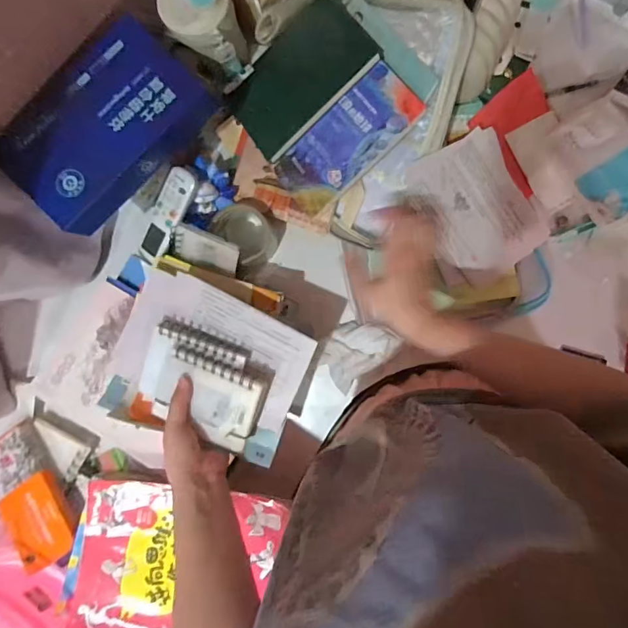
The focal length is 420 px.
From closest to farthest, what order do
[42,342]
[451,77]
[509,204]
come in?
[451,77], [509,204], [42,342]

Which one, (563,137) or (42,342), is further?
(42,342)

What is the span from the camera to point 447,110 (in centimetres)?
49.4

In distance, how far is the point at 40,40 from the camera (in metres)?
0.51

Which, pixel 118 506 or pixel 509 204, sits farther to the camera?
pixel 118 506

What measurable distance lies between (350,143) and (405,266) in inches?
8.04

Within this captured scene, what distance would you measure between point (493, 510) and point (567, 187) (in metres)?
0.52

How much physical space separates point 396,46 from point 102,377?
0.61m

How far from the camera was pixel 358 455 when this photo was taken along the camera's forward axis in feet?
1.38

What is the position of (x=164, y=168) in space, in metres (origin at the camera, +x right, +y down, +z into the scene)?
(-0.211, -0.213, 0.606)

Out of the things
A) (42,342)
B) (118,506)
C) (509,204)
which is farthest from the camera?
(42,342)

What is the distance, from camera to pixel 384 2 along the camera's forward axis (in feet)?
1.69

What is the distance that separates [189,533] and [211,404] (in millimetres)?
132

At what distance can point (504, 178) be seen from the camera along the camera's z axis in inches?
21.09

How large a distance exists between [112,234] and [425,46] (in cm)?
53.9

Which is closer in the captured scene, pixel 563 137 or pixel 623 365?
pixel 563 137

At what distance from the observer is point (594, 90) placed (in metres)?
0.56

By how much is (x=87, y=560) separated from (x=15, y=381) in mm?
288

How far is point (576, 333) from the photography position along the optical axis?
596 millimetres

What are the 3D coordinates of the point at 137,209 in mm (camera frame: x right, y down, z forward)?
(-274, -170, 680)

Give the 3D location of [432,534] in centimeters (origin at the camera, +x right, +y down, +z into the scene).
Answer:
(7.0, 12.4, 24.9)

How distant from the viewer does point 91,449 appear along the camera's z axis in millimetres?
700

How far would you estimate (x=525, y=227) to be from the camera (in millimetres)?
561
